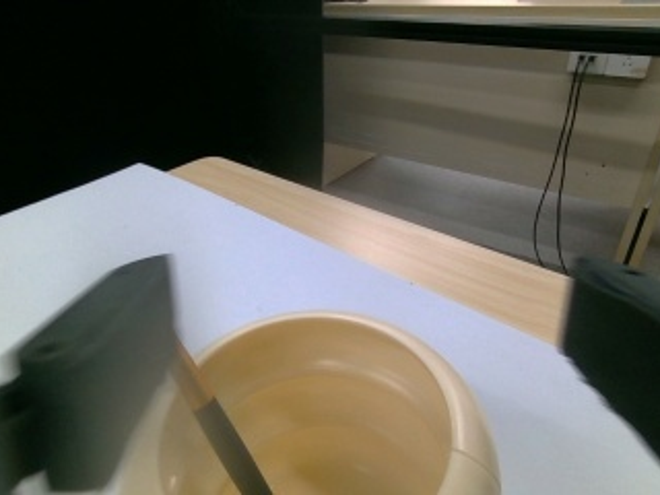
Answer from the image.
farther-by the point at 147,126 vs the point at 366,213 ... 76.8 centimetres
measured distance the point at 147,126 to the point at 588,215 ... 147.6 centimetres
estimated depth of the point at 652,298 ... 7.5 centimetres
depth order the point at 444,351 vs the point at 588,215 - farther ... The point at 588,215
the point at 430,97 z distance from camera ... 142.2 centimetres
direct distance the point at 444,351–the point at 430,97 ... 129.9 centimetres
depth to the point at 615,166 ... 118.7 centimetres
